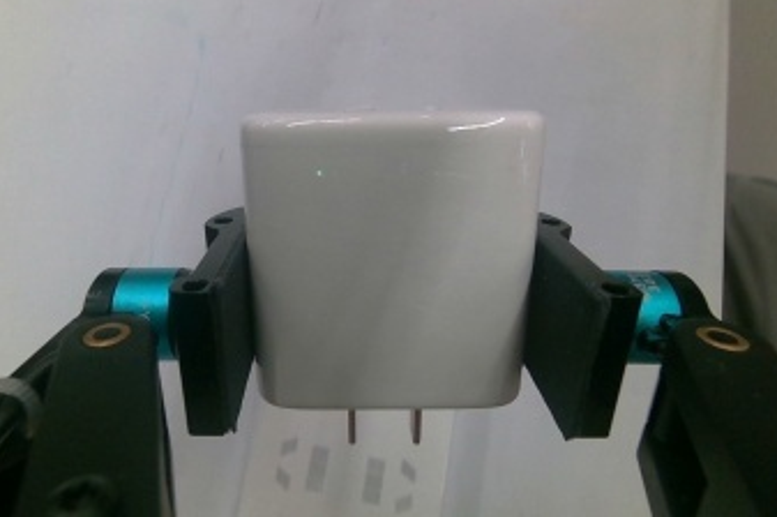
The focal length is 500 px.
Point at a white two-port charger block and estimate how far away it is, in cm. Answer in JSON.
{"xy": [393, 195], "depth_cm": 8.4}
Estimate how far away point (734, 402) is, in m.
0.059
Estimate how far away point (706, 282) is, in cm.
25.8
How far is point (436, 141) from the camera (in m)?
0.081
